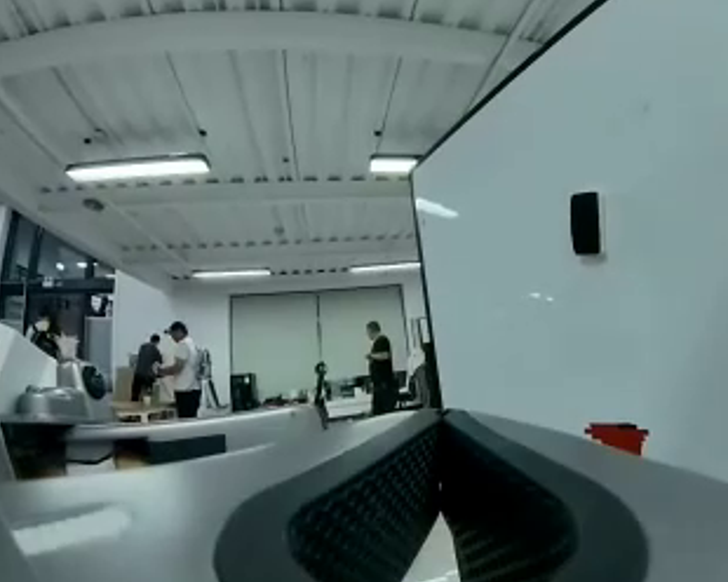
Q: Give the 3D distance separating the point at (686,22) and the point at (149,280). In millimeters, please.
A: 4945 mm
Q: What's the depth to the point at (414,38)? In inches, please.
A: 61.0 in
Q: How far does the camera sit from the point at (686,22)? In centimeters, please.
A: 28.3 cm
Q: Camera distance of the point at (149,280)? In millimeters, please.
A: 4173 mm
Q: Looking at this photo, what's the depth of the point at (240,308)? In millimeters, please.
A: 4094 mm
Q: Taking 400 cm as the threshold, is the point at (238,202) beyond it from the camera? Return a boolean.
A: false
